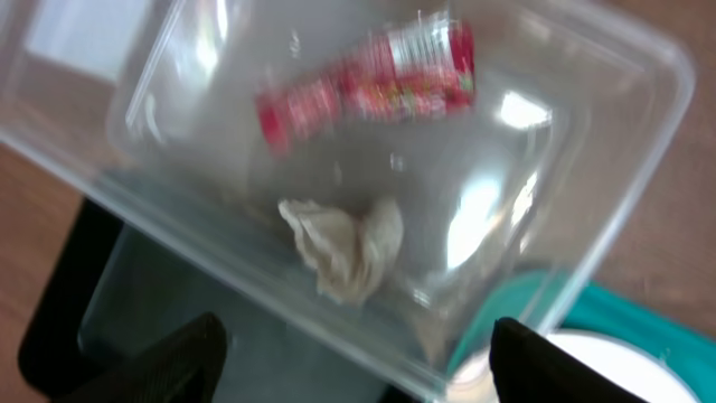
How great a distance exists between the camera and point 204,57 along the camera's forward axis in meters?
0.280

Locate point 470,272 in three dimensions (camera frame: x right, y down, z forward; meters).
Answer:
(0.078, 0.049, 0.258)

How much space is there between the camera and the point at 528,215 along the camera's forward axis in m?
0.254

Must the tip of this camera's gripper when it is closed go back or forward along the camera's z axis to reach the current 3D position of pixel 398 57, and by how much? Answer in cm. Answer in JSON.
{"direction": "forward", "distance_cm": 10.9}

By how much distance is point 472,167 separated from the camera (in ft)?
0.845

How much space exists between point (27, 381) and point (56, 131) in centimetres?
18.8

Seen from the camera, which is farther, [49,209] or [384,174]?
[49,209]

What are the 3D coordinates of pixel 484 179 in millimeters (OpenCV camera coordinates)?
(88, -17, 257)

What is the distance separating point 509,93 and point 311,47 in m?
0.146

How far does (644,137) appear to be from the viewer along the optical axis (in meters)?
0.242

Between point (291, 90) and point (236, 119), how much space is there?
49 millimetres

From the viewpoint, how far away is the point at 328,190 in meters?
0.273

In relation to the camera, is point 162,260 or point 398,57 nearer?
point 398,57

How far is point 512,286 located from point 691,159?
0.144 m

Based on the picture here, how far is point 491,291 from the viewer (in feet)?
0.839

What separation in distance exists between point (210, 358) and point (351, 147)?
0.200 m

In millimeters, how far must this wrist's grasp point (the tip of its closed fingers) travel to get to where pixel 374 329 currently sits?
190

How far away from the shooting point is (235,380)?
0.294 m

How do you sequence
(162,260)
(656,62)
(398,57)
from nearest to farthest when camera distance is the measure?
1. (398,57)
2. (656,62)
3. (162,260)

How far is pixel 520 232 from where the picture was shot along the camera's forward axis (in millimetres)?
255

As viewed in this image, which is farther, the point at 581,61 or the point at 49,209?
the point at 49,209

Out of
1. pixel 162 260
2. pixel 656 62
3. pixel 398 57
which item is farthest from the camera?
pixel 162 260

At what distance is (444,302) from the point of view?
0.261 metres

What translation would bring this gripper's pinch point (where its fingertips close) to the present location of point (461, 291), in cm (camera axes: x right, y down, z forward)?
(7.3, 2.9, 16.4)

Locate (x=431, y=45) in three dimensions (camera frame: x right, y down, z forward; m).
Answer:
(0.038, -0.085, 0.195)

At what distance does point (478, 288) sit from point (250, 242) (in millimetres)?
174

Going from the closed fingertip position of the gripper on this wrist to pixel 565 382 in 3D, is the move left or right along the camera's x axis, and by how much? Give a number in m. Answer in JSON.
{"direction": "right", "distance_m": 0.037}
